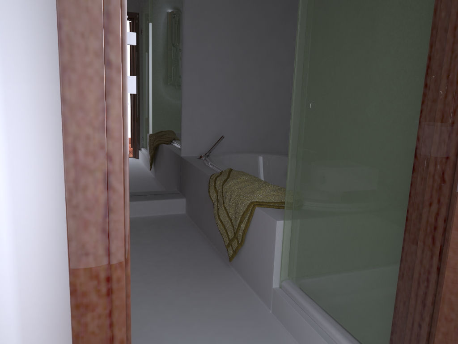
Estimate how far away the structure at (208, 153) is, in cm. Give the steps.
Endpoints: (199, 159), (224, 136)
Physical size ≈ 28.2 cm
Size in the image = √((224 - 199)² + (159 - 136)²) = 34 px
Focal length ≈ 400 px
Depth = focal length × physical size / size in the image = 400 × 28.2 / 34 = 331.8 cm
